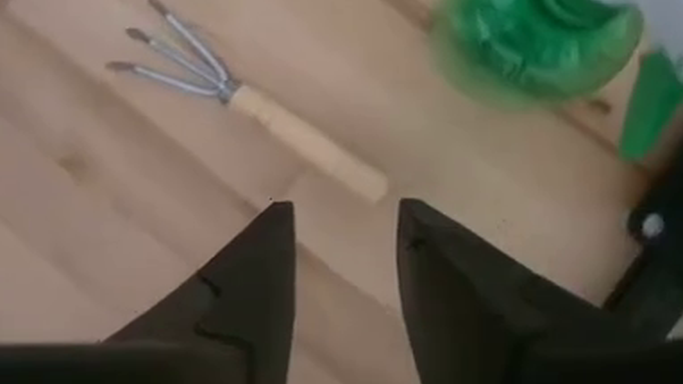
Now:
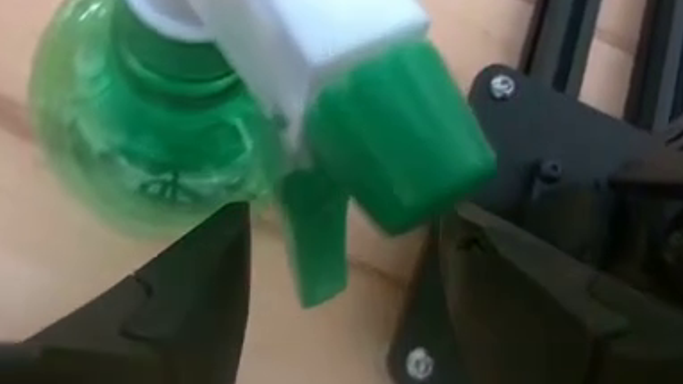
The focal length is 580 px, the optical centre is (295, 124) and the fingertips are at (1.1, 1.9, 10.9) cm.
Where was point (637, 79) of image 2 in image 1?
out of view
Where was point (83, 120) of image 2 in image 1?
[480, 18]
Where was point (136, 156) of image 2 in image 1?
[507, 47]
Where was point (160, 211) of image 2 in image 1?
[501, 83]
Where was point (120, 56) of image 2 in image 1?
out of view
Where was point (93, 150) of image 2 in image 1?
[481, 37]
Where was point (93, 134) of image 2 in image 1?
[485, 28]
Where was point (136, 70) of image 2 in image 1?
[548, 2]
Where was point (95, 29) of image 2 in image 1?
out of view
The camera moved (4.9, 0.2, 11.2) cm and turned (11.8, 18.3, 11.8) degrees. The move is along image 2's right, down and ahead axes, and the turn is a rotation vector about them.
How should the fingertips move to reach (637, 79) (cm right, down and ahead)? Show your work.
Same point in image 1: out of view, so can't triangulate
Depth by eye ≈ 24.7 cm
Right of the camera = (x − centre x) × depth ÷ focal length = (637 − 295) × 24.7 ÷ 580 = 14.6 cm
Down from the camera = (y − centre y) × depth ÷ focal length = (79 − 124) × 24.7 ÷ 580 = -1.9 cm
Offset = (right, down, depth) − fingertips = (14.6, -1.9, 24.7) − (1.1, 1.9, 10.9) = (13.5, -3.8, 13.8) cm
Would closing now pinch that exact spot? no
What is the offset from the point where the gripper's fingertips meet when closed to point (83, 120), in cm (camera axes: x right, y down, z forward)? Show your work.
Same point in image 1: (480, 18)
Lens distortion: small
Without the rotation = (480, 18) rotated by (-11.8, -18.3, -11.8) degrees = (276, 126)
Parallax in x = 276 − 83 = 193 px
Pixels from centre = 276 − 295 = -19 px
Depth = (focal length × move right − pixels from centre × move ahead) ÷ parallax = (580 × 4.9 − (-19) × 11.2) ÷ 193 = (2842 − (-212.8)) ÷ 193 = 3054.8 ÷ 193 = 15.8 cm
Right of the camera = (x − centre x) × depth ÷ focal length = (83 − 295) × 15.8 ÷ 580 = -5.8 cm
Down from the camera = (y − centre y) × depth ÷ focal length = (120 − 124) × 15.8 ÷ 580 = -0.1 cm
Offset = (right, down, depth) − fingertips = (-5.8, -0.1, 15.8) − (1.1, 1.9, 10.9) = (-6.9, -2.0, 4.9) cm
Would closing now pinch that exact spot? no
